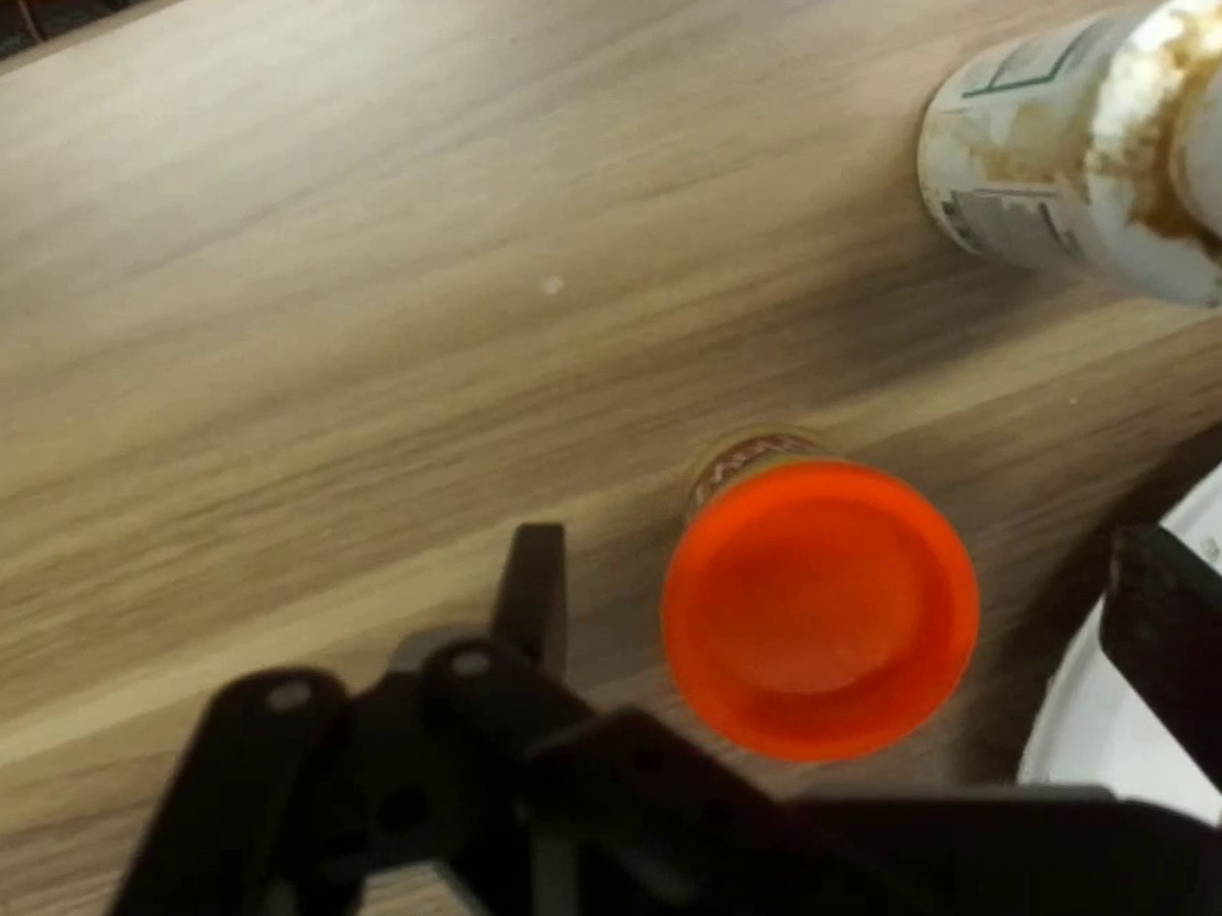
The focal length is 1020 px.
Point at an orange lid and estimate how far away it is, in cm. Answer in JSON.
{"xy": [819, 597], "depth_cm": 16.5}
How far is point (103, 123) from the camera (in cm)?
19.3
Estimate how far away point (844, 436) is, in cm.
21.3
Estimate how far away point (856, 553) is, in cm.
16.3
